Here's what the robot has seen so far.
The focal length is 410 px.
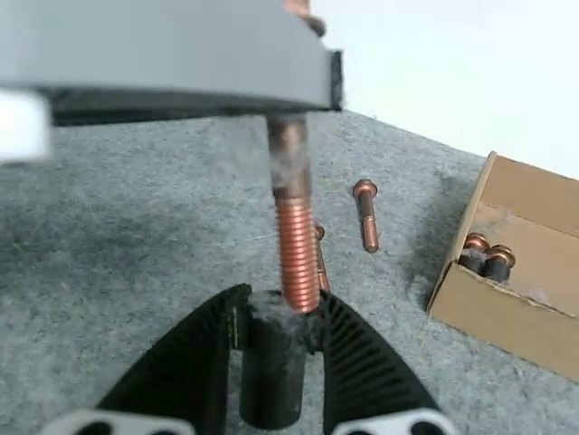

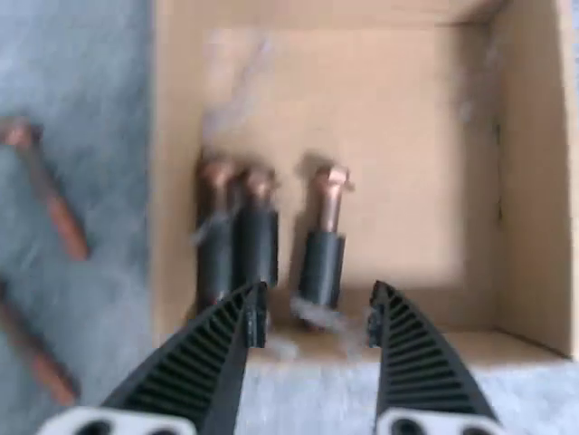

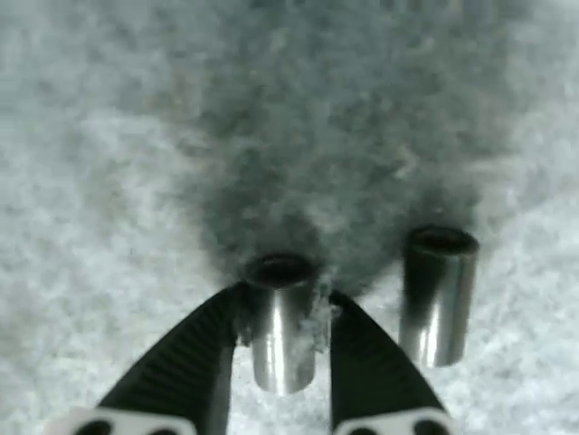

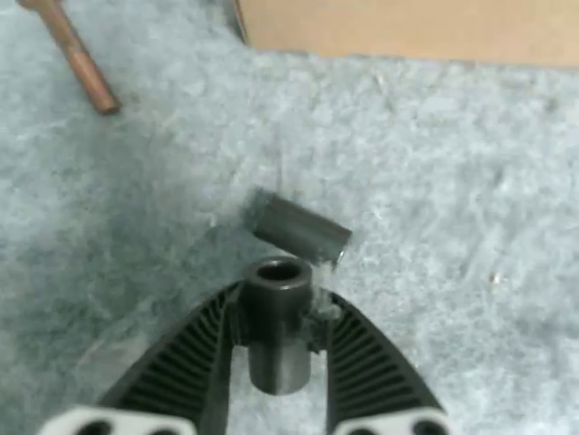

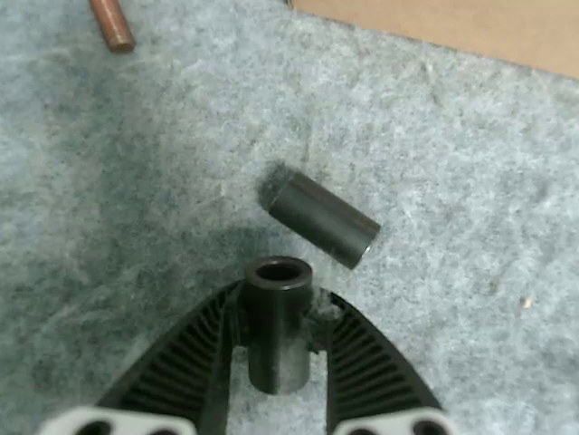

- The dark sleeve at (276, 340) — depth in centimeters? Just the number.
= 10.5
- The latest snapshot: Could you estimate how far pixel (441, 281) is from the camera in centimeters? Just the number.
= 13.7
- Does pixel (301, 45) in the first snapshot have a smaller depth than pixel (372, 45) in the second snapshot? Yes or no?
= yes
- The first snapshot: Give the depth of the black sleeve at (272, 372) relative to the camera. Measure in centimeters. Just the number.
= 10.2
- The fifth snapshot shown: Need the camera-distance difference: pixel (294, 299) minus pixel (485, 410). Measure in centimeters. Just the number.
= -2.4
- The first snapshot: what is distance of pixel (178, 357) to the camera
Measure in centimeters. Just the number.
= 8.8
